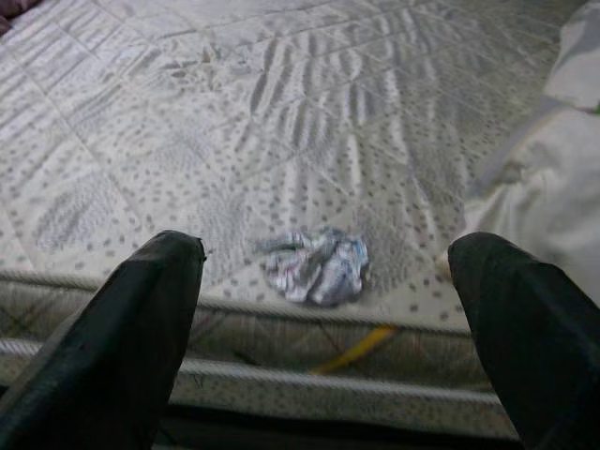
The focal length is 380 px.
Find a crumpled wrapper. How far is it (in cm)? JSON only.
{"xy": [313, 268], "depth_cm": 32.9}
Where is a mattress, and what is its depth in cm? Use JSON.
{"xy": [309, 123], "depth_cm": 51.0}
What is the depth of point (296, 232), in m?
0.370
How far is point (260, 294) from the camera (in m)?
0.336
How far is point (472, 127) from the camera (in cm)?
53.3
